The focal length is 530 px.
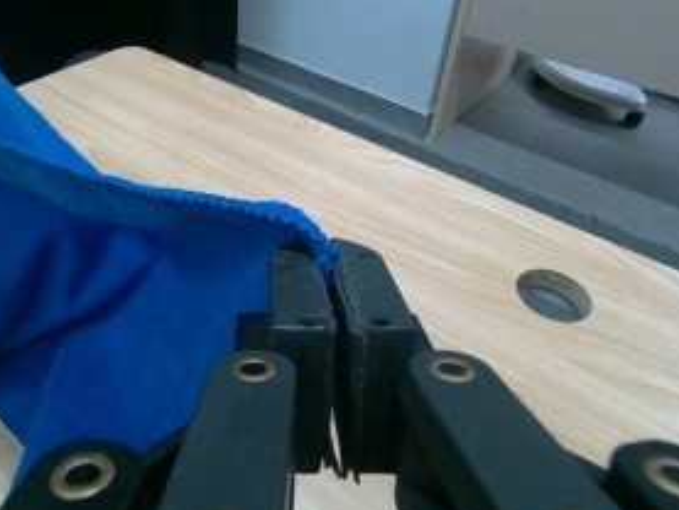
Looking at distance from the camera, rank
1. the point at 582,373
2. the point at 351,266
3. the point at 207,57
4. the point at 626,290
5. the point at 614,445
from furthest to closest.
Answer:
the point at 207,57
the point at 626,290
the point at 582,373
the point at 614,445
the point at 351,266

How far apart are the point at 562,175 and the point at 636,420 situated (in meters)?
1.363

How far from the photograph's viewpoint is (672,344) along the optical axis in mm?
369

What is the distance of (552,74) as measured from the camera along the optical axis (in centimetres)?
182.4

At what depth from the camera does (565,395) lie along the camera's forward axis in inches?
12.99

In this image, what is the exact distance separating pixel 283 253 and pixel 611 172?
5.578 feet

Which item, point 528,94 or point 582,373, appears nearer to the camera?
point 582,373

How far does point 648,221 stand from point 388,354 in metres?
1.574

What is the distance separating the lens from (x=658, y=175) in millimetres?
1619

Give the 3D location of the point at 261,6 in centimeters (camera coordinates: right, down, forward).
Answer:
(-26.4, -82.9, 174.2)

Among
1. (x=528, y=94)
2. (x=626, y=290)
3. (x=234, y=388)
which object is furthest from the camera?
(x=528, y=94)

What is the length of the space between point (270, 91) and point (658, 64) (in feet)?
3.540

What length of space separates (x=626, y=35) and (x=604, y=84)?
0.529 metres

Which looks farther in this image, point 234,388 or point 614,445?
point 614,445

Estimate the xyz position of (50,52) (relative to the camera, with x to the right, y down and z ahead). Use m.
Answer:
(-0.812, -0.570, 1.396)

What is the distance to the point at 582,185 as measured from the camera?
154.5cm

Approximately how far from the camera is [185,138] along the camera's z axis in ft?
1.606

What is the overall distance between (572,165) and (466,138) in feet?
0.991

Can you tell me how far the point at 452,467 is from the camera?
6.0cm

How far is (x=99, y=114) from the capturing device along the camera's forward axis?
50.7 cm

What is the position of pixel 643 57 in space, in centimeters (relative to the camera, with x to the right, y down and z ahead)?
(67.6, -44.4, 128.0)

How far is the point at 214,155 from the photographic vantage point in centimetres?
47.4

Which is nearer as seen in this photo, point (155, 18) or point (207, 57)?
point (155, 18)
